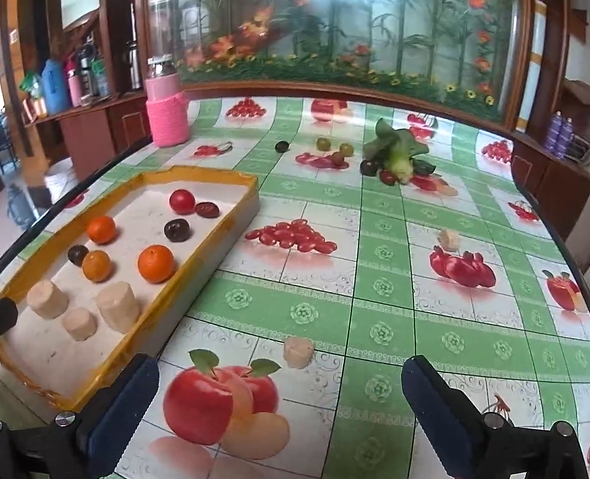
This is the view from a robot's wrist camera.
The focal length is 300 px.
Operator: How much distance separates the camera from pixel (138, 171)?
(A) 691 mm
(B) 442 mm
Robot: (B)
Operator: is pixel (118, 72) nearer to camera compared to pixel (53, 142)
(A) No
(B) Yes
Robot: (B)
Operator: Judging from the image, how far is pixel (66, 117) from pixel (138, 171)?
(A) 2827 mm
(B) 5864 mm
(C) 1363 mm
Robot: (C)
